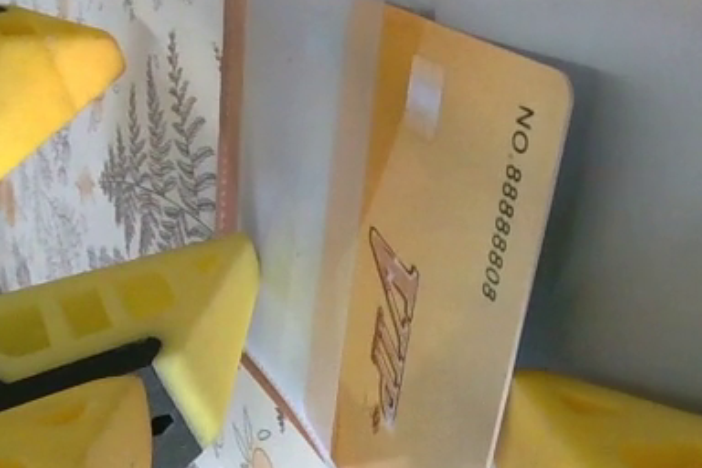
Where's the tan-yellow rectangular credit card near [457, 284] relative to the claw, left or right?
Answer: right
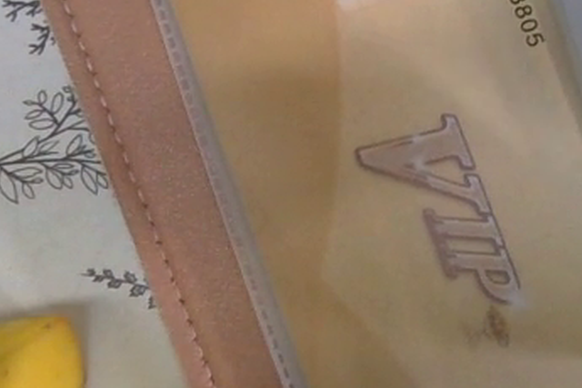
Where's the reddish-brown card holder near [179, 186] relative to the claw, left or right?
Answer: left
